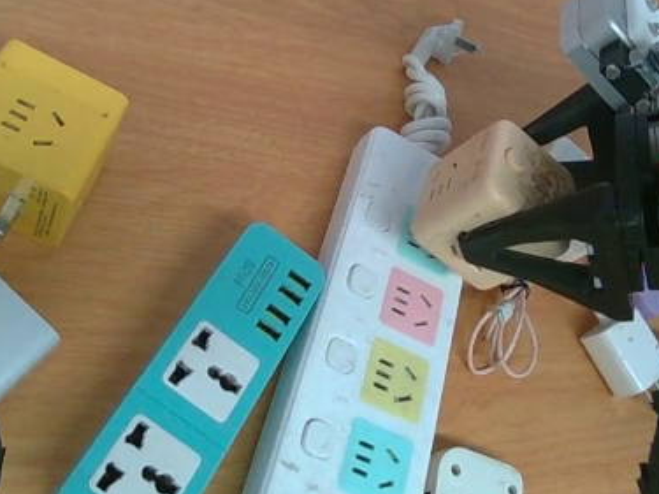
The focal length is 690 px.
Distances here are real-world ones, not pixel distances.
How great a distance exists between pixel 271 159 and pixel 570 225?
17.8 cm

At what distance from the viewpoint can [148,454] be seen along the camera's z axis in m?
0.283

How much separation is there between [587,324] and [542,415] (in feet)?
0.264

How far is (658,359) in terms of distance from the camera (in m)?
0.442

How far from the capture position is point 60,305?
0.317m

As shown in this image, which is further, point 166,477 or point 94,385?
point 94,385

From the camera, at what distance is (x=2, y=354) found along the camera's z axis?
273mm

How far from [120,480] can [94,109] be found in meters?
0.154

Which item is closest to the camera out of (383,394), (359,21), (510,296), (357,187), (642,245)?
(642,245)

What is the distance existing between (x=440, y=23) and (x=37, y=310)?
357 millimetres

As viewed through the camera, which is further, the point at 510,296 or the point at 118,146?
the point at 510,296

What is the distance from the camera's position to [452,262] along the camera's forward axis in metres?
0.361

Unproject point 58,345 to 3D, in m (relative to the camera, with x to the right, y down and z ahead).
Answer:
(-0.122, 0.044, 0.311)

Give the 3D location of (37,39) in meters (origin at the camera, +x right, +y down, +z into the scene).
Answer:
(-0.159, -0.112, 0.360)

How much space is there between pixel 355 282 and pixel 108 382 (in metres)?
0.129

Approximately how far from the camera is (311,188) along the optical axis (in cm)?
40.4

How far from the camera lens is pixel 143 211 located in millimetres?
352

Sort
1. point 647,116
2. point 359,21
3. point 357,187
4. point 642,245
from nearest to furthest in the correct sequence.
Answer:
point 642,245
point 647,116
point 357,187
point 359,21

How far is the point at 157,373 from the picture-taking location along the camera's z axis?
0.971 feet

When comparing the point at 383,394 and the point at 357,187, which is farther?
the point at 357,187

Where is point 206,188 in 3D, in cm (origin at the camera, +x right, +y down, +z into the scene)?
(-6.7, -3.2, 37.3)

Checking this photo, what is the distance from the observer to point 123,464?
0.278 m

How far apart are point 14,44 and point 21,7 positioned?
9.1 cm
